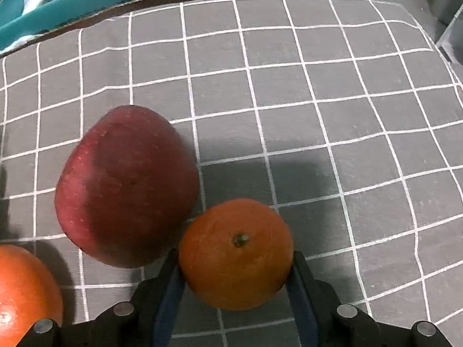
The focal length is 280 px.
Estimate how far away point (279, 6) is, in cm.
18.0
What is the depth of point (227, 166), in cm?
16.3
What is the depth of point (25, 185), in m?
0.16
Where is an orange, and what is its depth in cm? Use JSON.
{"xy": [238, 250], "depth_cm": 9.0}
